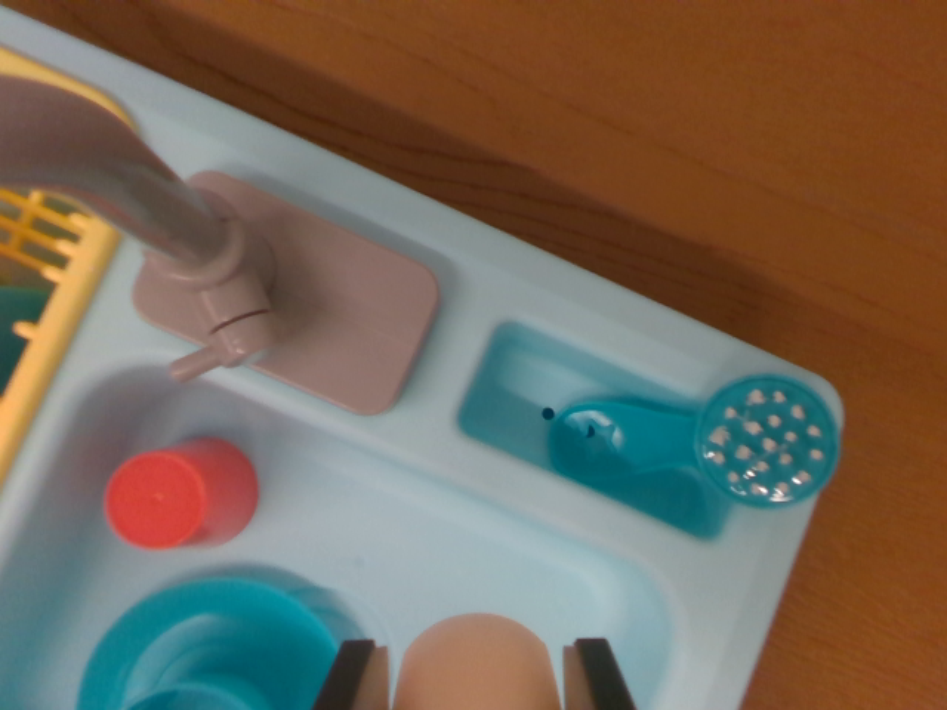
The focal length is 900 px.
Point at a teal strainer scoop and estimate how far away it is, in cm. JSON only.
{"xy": [710, 444], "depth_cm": 27.8}
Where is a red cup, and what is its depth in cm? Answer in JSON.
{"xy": [178, 496], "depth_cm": 28.6}
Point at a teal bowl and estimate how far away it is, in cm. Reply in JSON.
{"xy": [207, 651], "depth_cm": 32.2}
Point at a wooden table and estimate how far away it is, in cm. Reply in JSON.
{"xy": [666, 119], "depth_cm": 39.7}
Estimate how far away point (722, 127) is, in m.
0.398
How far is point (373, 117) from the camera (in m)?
0.392
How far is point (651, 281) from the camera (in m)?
0.394
